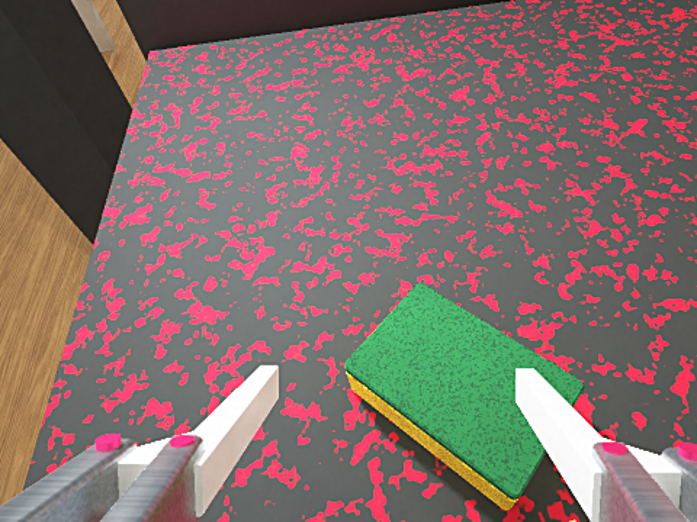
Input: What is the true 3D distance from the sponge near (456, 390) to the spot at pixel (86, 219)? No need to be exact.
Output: 135 cm
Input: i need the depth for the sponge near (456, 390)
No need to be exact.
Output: 21 cm
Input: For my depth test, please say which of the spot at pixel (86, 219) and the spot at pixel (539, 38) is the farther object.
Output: the spot at pixel (86, 219)
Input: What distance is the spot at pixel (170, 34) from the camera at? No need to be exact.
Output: 50 cm
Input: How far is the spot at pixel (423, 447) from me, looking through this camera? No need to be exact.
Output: 23 cm
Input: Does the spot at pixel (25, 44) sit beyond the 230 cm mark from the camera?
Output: nope
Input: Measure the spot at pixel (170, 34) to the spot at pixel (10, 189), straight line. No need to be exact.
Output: 177 cm
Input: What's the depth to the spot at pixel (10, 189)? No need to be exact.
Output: 190 cm
